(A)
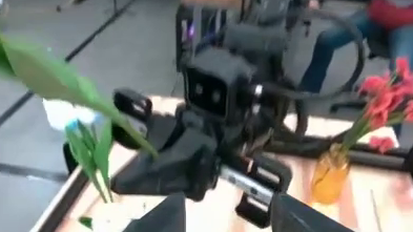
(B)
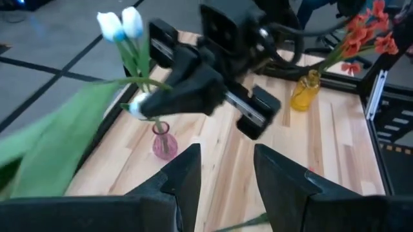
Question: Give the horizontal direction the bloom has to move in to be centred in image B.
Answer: Left

